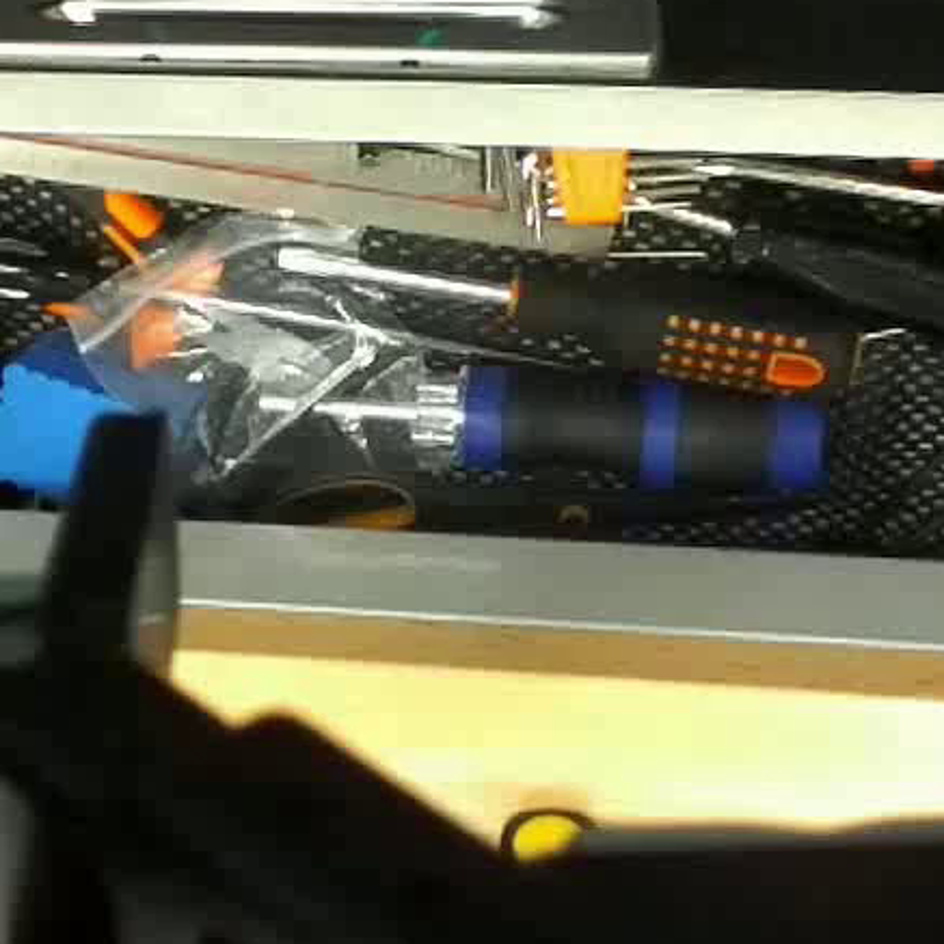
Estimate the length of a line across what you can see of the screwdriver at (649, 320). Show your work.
True size ~ 19.2 cm
Endpoints: (276, 258), (854, 354)
Apparent size = sqrt((854 - 276)**2 + (354 - 258)**2) = 586 px
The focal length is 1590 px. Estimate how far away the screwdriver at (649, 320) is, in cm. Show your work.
Distance = focal length * true size / apparent size = 1590 * 19.2 / 586 = 52.1 cm
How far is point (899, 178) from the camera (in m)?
0.496
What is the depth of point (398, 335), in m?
0.540
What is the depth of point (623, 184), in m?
0.498
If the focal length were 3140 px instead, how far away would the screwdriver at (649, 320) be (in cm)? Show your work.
Distance = focal length * true size / apparent size = 3140 * 19.2 / 586 = 102.9 cm
